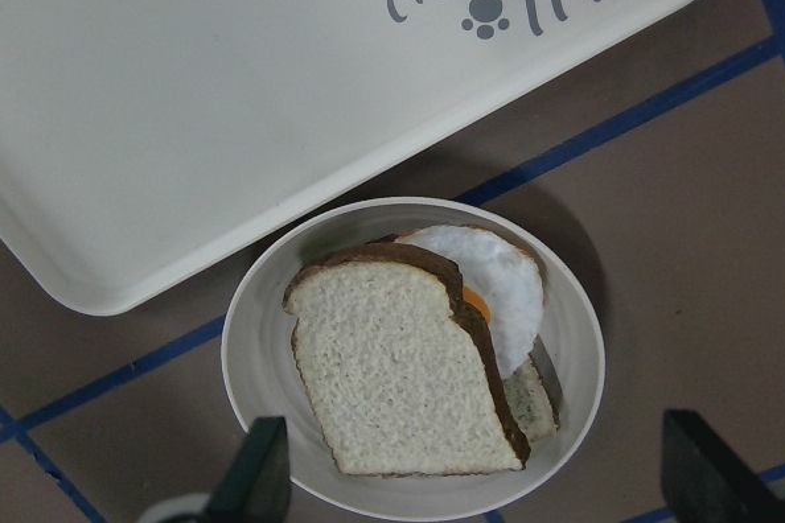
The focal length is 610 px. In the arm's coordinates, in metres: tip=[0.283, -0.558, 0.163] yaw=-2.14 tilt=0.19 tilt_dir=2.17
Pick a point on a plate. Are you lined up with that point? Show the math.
Plate: at (259, 370)
Going straight down, the gripper lands at: (471, 243)
Error right in the image: about -0.117 m
Error up in the image: about -0.079 m
Image right, in the arm's axes = (cos(yaw), sin(yaw)) = (cos(-2.14), sin(-2.14)) = (-0.539, -0.842)
Image up, in the arm's axes = (-sin(yaw), cos(yaw)) = (0.842, -0.539)
Move = error right * image right + error up * image up = -0.117 * (-0.539, -0.842) + (-0.079) * (0.842, -0.539) = (-0.003, 0.141) m
Target = tip + move = (0.283, -0.558) + (-0.003, 0.141) = (0.280, -0.417) m
Distance to move = sqrt((-0.003)^2 + 0.141^2) = 0.141 m
Lined up (within 0.02 m)? 0.141 >= 0.02, so no
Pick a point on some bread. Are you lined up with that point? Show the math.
Bread: at (389, 344)
Going straight down, the gripper lands at: (471, 243)
Error right in the image: about -0.040 m
Error up in the image: about -0.046 m
Image right, in the arm's axes = (cos(yaw), sin(yaw)) = (cos(-2.14), sin(-2.14)) = (-0.539, -0.842)
Image up, in the arm's axes = (-sin(yaw), cos(yaw)) = (0.842, -0.539)
Move = error right * image right + error up * image up = -0.040 * (-0.539, -0.842) + (-0.046) * (0.842, -0.539) = (-0.017, 0.058) m
Target = tip + move = (0.283, -0.558) + (-0.017, 0.058) = (0.266, -0.500) m
Distance to move = sqrt((-0.017)^2 + 0.058^2) = 0.060 m
Lined up (within 0.02 m)? 0.060 >= 0.02, so no
